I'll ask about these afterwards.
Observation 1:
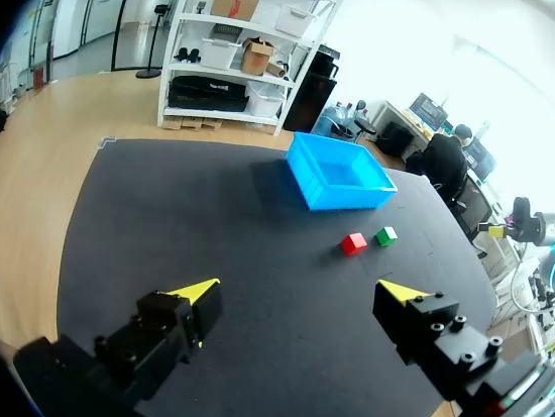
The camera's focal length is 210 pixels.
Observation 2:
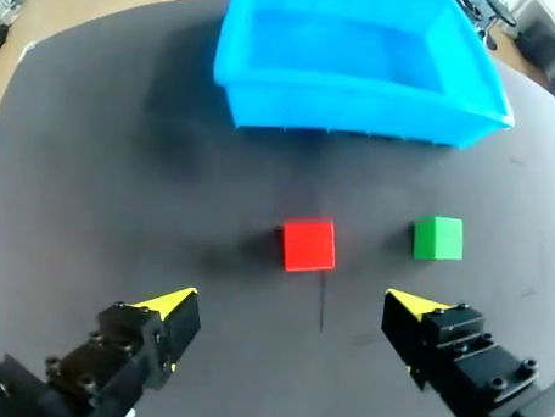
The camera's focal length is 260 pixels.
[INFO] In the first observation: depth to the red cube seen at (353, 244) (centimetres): 34.8
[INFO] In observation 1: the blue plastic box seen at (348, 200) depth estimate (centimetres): 41.5
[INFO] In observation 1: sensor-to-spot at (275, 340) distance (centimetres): 23.1
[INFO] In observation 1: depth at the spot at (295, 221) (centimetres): 37.4
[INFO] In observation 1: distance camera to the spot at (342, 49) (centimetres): 172.2
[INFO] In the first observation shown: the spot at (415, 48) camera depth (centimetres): 174.4
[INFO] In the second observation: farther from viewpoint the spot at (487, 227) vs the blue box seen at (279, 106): spot at (487, 227)
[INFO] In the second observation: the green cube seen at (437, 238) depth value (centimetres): 15.4
